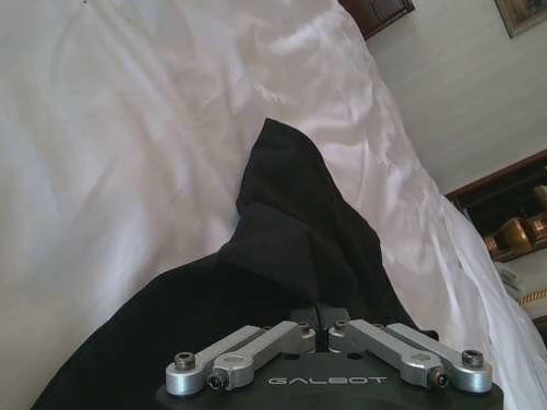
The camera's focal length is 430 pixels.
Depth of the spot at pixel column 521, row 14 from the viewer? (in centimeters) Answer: Around 298.4 centimeters
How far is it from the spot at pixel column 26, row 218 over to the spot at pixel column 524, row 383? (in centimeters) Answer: Around 104.4 centimeters
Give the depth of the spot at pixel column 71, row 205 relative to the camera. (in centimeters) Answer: Around 18.4 centimeters
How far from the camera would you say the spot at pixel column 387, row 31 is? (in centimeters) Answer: Around 321.1 centimeters
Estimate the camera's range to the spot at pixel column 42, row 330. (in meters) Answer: Around 0.154 meters
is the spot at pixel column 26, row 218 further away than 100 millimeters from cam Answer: Yes
